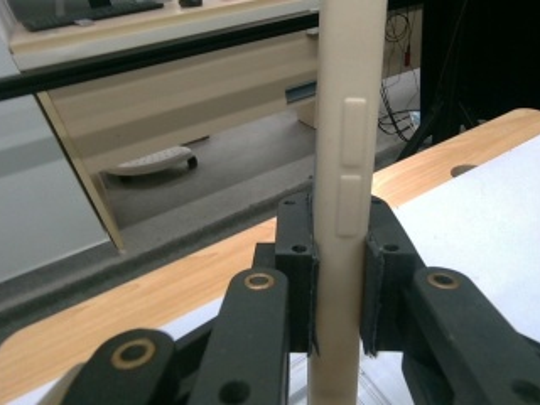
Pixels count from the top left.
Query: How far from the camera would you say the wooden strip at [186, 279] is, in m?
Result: roughly 0.382 m
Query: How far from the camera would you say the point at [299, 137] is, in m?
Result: roughly 2.007 m
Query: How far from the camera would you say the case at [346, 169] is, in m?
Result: roughly 0.079 m
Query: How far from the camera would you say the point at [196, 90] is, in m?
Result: roughly 1.289 m
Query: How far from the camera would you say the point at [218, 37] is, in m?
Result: roughly 0.932 m
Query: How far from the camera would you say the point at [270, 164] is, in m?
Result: roughly 1.804 m
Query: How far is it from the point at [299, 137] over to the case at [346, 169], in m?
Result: roughly 1.965 m
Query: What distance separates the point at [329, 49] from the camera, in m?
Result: roughly 0.074 m
